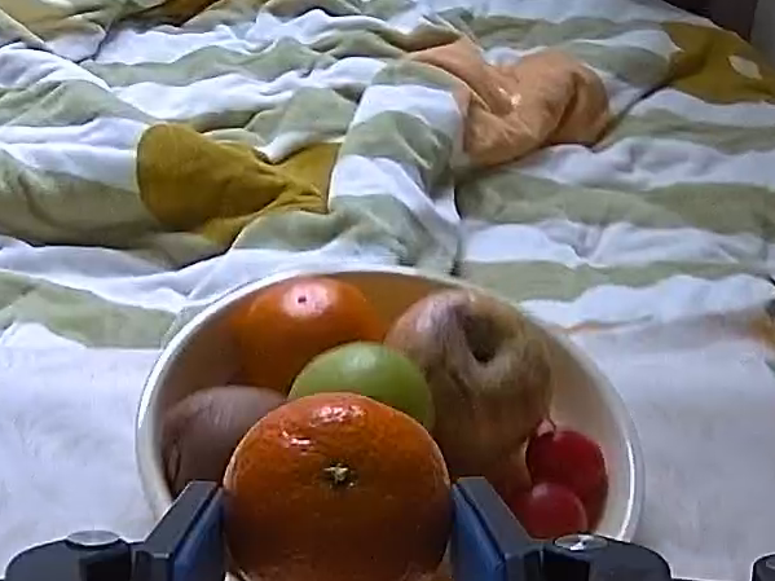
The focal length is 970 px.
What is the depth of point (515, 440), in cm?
35.9
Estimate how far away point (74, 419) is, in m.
0.40
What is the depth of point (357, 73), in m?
0.98
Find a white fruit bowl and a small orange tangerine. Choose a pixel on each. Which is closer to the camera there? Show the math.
White fruit bowl: at (613, 417), depth ≈ 38.7 cm
Small orange tangerine: at (337, 505), depth ≈ 12.7 cm
Depths: 12.7 < 38.7
Closer: small orange tangerine
